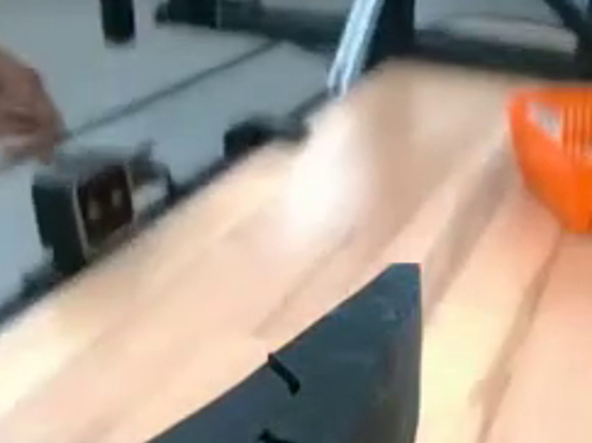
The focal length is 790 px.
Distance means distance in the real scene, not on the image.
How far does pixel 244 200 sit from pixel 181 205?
0.04 meters

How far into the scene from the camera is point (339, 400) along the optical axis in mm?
69

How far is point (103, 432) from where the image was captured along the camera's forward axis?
1.112 feet

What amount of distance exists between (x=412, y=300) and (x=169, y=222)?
406mm

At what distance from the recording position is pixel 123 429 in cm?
34.0

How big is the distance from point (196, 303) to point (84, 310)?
0.172 ft

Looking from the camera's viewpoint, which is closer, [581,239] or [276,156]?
[581,239]

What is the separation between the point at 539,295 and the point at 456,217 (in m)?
0.09

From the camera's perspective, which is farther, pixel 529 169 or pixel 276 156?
pixel 276 156

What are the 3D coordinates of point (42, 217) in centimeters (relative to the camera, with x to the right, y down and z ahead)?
(-12.6, -0.3, 43.7)

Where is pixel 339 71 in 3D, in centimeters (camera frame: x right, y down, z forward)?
(4.1, -13.5, 70.7)

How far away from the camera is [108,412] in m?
0.35

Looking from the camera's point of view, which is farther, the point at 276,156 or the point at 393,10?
the point at 393,10

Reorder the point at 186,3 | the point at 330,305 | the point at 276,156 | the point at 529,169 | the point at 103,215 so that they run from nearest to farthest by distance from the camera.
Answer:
the point at 330,305 → the point at 103,215 → the point at 529,169 → the point at 276,156 → the point at 186,3

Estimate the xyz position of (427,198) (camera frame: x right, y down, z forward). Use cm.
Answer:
(8.6, -1.5, 50.9)

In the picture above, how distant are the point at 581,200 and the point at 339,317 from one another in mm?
390

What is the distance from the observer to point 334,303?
1.347ft

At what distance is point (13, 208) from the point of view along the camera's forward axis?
2.25 meters

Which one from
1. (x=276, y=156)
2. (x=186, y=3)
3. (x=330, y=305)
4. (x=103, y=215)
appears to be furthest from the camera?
(x=186, y=3)

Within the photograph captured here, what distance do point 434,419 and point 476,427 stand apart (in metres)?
0.02

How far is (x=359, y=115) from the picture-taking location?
2.127 ft

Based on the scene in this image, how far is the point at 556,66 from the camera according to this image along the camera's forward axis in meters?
0.71

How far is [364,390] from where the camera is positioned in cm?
7.1
